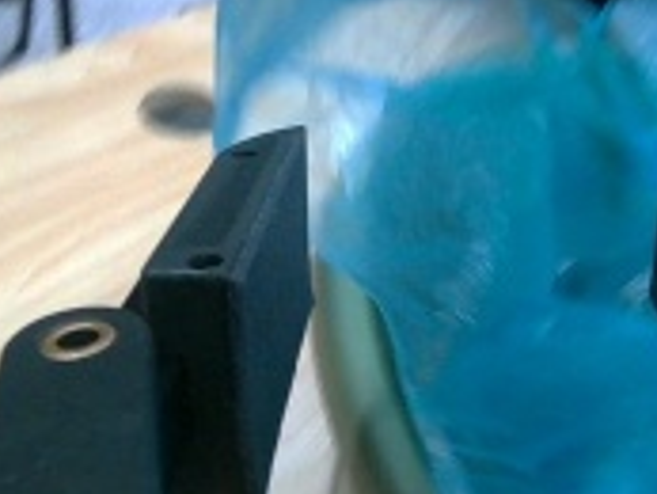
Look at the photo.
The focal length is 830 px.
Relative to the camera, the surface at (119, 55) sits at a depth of 52.8cm.
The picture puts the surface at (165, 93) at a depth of 50.9cm.
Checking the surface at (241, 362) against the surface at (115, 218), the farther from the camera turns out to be the surface at (115, 218).
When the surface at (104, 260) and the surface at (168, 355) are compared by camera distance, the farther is the surface at (104, 260).
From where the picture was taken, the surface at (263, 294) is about 8.1cm away.
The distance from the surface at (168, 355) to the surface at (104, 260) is 34.5cm.
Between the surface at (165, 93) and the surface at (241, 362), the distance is 45.6cm.
